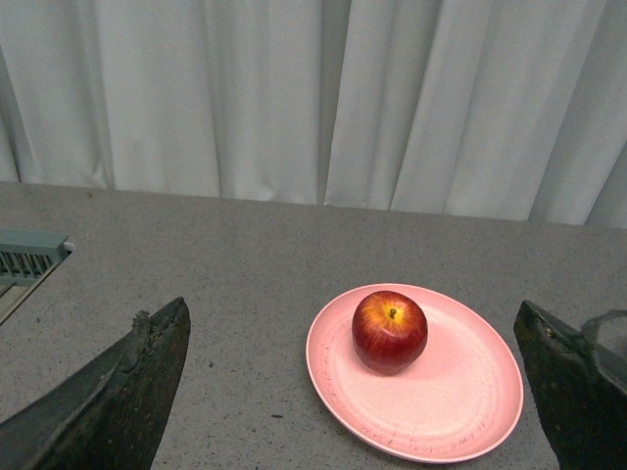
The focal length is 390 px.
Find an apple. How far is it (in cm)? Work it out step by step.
Pixel: (389, 330)
Edges: (359, 303), (415, 358)
Span in the image = sqrt((415 - 359)^2 + (358 - 303)^2) = 78 px
Physical span: about 7.8 cm
Depth = focal length * physical span / span in the image = 390 * 7.8 / 78 = 39.0 cm
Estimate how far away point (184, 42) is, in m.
0.604
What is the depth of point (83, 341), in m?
0.444
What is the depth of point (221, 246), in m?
0.613
